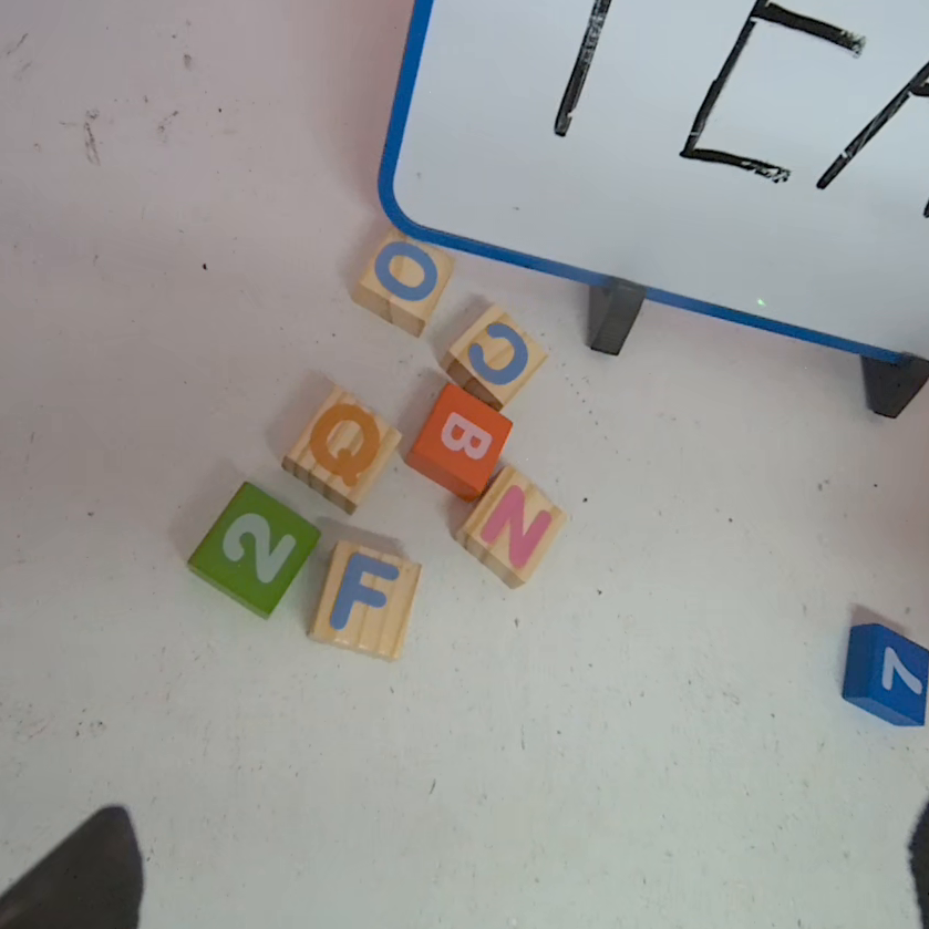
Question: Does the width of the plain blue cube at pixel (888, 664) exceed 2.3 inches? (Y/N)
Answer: N.

